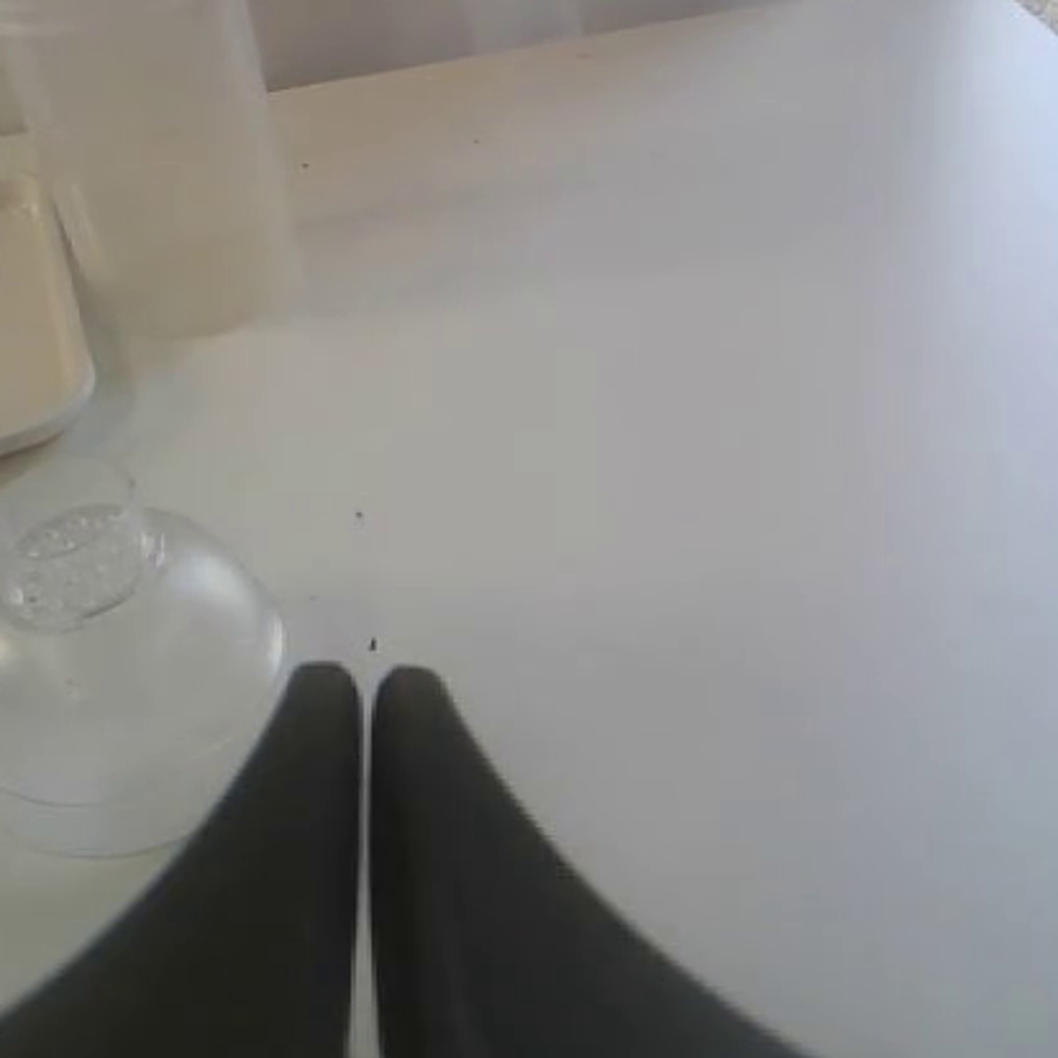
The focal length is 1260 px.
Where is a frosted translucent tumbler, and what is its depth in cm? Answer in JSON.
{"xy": [121, 26], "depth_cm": 43.2}
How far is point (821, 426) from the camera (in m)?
0.40
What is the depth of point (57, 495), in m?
0.33
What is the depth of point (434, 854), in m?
0.08
